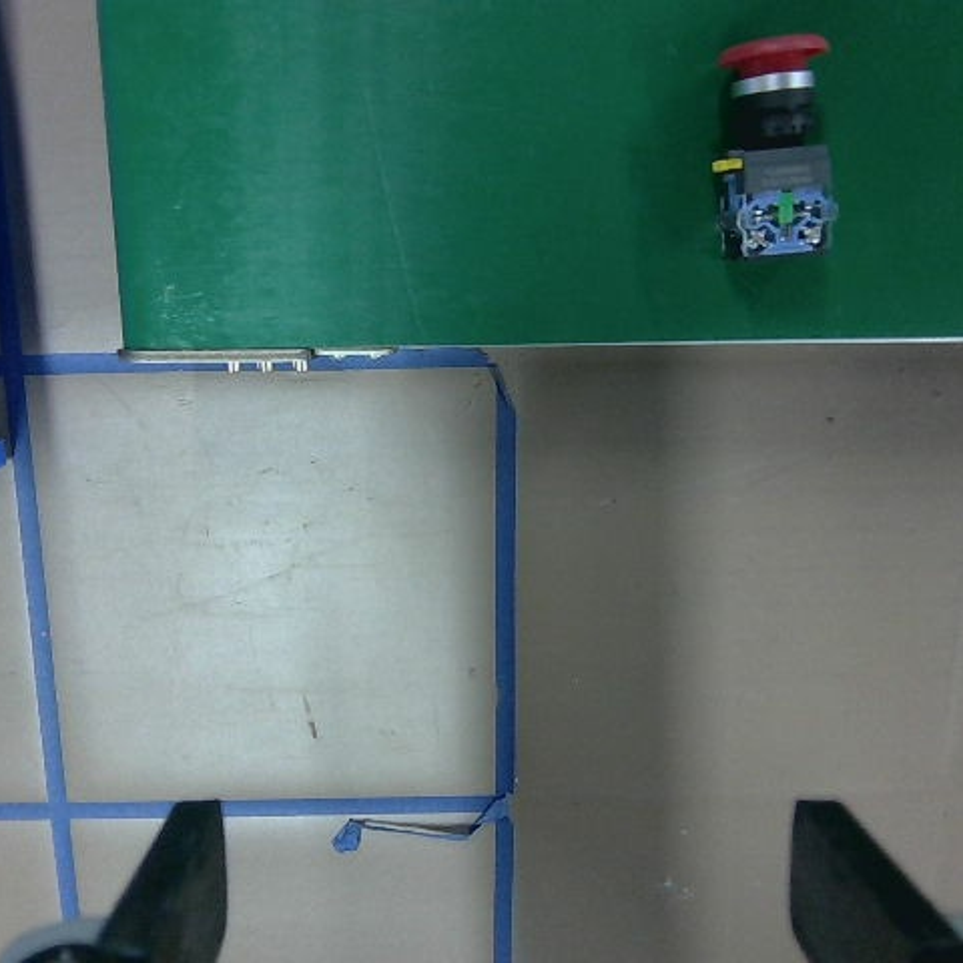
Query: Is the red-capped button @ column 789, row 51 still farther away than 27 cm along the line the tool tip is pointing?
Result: no
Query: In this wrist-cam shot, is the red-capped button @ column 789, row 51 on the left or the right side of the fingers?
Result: right
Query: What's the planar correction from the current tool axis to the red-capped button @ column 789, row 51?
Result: 11.2 cm to the right, 19.5 cm up
